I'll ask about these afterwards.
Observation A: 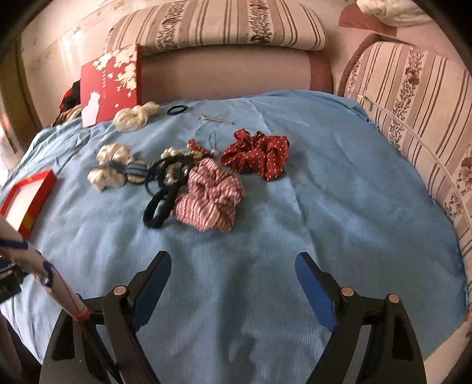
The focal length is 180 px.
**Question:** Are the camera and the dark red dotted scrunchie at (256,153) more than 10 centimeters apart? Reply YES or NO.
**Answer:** YES

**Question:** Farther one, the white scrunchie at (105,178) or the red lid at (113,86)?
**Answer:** The red lid

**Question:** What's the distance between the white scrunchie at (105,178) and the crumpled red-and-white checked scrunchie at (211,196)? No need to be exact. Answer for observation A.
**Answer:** Approximately 17 centimeters

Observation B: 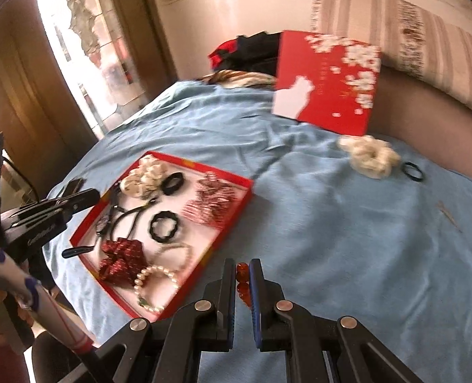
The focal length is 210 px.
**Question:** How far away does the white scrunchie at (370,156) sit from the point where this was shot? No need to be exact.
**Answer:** Approximately 33 centimeters

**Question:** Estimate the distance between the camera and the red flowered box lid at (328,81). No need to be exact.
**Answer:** Approximately 39 centimeters

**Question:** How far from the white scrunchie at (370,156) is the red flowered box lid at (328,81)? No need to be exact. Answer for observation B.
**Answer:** Approximately 19 centimeters

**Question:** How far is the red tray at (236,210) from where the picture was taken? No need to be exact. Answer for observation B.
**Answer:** Approximately 30 centimeters

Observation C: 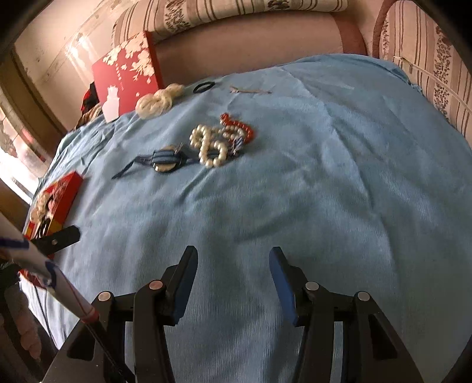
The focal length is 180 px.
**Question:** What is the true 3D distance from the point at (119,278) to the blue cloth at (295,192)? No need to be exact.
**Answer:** Approximately 20 centimeters

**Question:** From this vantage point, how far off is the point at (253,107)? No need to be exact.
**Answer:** Approximately 25 centimeters

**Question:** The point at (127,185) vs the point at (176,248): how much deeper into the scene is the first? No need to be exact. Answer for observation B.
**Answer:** Approximately 7 centimeters

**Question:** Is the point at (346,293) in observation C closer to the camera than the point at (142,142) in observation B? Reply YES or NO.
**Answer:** YES

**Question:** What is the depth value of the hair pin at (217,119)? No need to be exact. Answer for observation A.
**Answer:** Approximately 35 centimeters

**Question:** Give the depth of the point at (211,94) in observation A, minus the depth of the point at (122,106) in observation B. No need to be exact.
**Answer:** -43 centimeters

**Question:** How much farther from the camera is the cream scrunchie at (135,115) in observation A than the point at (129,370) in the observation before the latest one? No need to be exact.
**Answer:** 32 centimeters

